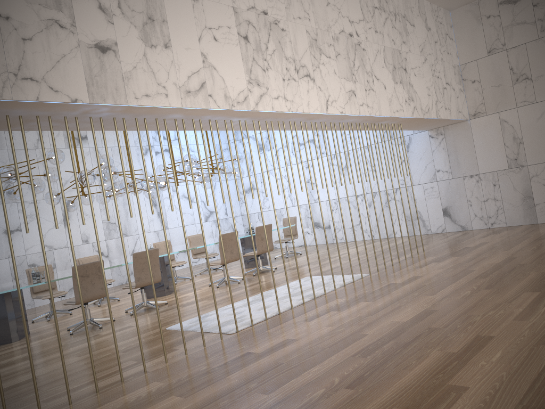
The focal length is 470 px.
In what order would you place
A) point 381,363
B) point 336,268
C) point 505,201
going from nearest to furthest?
point 381,363 → point 336,268 → point 505,201

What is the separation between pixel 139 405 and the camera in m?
3.64

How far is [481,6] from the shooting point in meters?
10.3

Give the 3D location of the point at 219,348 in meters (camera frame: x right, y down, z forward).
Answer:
(-0.55, 1.47, 4.85)

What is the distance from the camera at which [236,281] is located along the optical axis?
916 centimetres

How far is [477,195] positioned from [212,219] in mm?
7985

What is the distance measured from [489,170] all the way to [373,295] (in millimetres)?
6071

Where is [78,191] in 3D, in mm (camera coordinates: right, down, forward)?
(-1737, -112, 4226)

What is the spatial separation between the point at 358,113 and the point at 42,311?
7.76m

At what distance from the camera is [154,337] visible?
19.1 feet

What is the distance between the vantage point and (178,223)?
14.2 metres

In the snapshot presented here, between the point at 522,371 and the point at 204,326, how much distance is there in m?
3.79

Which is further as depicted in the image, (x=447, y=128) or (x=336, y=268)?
(x=447, y=128)

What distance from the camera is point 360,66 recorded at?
297 inches

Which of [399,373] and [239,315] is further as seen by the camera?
[239,315]

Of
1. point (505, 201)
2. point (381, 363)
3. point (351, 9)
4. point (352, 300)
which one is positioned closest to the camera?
point (381, 363)

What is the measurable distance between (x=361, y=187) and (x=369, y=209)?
631mm

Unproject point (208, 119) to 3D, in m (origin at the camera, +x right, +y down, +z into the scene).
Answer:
(-0.76, -1.02, 5.65)

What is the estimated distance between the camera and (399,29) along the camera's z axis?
8746 mm

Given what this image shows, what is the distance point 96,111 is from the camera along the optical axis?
4.42m

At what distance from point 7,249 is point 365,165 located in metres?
8.99

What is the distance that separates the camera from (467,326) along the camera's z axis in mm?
4135

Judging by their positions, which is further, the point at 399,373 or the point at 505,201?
the point at 505,201
